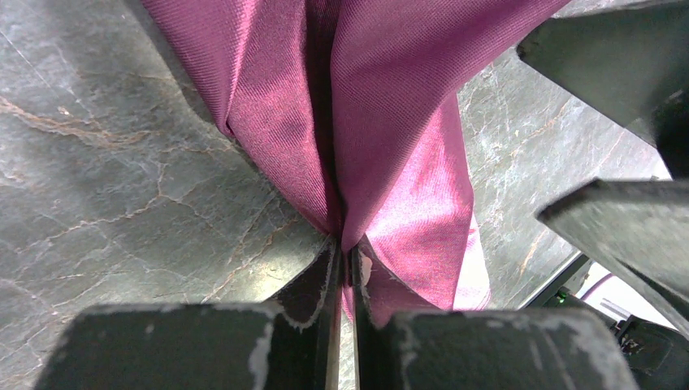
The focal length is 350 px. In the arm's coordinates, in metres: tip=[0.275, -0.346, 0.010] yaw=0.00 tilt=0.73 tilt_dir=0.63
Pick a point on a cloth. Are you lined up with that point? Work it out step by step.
Cloth: at (328, 77)
Where the gripper would land if lowered vertically: (339, 235)
Offset right in the picture ≈ -0.009 m
Offset up in the picture ≈ 0.068 m
Picture right, in the arm's axes = (cos(yaw), sin(yaw)) = (cos(0.00), sin(0.00)) = (1.000, 0.000)
Picture up, in the arm's axes = (-sin(yaw), cos(yaw)) = (0.000, 1.000)
Move = offset right × picture right + offset up × picture up = -0.009 × (1.000, 0.000) + 0.068 × (0.000, 1.000) = (-0.009, 0.068) m
New position = tip + move = (0.275, -0.346) + (-0.009, 0.068) = (0.266, -0.278) m
Distance to move = √((-0.009)² + 0.068²) = 0.069 m
Lined up (within 0.02 m)? 0.069 ≥ 0.02, so no
